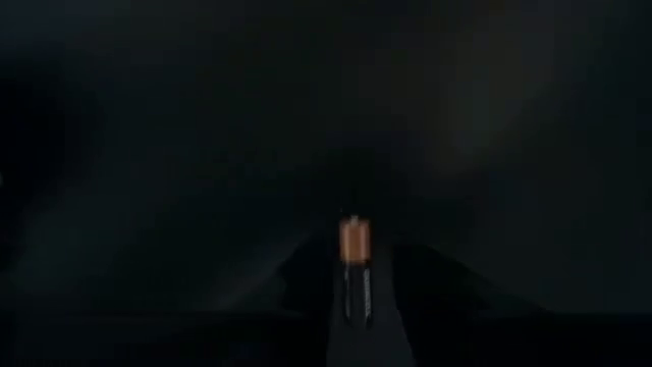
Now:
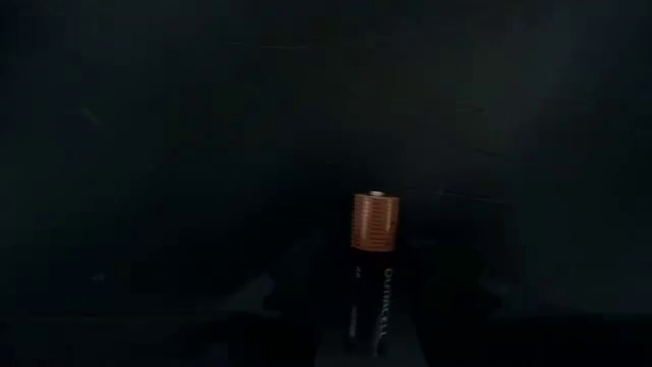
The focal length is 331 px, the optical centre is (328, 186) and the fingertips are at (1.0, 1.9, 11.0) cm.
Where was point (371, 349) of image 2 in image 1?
[362, 324]
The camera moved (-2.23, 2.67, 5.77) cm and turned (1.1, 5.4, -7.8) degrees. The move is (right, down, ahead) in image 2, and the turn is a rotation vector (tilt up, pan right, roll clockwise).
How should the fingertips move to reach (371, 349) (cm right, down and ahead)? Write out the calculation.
Match in image 1: (362, 324)
Lens distortion: small
With the camera's turn undone = (362, 324) rotated by (-1.1, -5.4, 7.8) degrees = (311, 332)
Parallax in x = 311 - 371 = -60 px
Pixels from centre = 311 - 328 = -17 px
Depth = (focal length * move right - pixels from centre * move ahead) / parallax = (331 * (-2.23) - (-17) * 5.77) / (-60) = (-738.13 - (-98.09)) / (-60) = -640.04 / (-60) = 10.7 cm
Right of the camera = (x - centre x) * depth / focal length = (371 - 328) * 10.7 / 331 = 1.4 cm
Down from the camera = (y - centre y) * depth / focal length = (349 - 186) * 10.7 / 331 = 5.3 cm
Offset = (right, down, depth) - fingertips = (1.4, 5.3, 10.7) - (1.0, 1.9, 11.0) = (0.4, 3.4, -0.3) cm
Between the fingers? no
